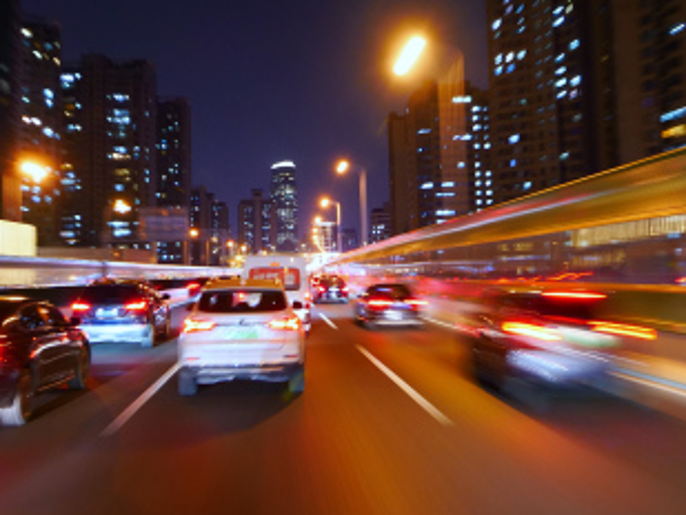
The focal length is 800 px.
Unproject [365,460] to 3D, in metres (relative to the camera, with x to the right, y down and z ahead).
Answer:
(0.21, 1.91, 7.65)

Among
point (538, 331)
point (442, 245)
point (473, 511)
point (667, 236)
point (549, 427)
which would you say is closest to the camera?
point (473, 511)

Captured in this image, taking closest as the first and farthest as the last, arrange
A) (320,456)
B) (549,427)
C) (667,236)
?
1. (320,456)
2. (549,427)
3. (667,236)

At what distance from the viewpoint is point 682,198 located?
15271mm

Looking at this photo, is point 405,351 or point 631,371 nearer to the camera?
point 631,371

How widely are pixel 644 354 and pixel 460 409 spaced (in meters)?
3.17

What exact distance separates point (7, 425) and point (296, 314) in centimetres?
417

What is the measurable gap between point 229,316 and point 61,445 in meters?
3.49

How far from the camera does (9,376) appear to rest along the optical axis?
911cm

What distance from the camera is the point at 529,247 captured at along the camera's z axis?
908 inches

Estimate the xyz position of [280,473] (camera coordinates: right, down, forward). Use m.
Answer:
(-0.54, 1.90, 7.14)

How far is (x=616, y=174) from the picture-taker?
19.0m

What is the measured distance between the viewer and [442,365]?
15730 mm

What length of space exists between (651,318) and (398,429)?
876 centimetres

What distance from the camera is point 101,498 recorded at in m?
6.33

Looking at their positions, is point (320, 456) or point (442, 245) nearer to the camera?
point (320, 456)

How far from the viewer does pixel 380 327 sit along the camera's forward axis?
26370mm

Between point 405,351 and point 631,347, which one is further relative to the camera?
point 405,351

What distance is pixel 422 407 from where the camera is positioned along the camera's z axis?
10694 mm

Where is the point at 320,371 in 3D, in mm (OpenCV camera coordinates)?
(-397, 2070, 14693)

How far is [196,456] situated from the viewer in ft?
25.6

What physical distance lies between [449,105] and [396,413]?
52.9m

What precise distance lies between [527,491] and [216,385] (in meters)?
7.31
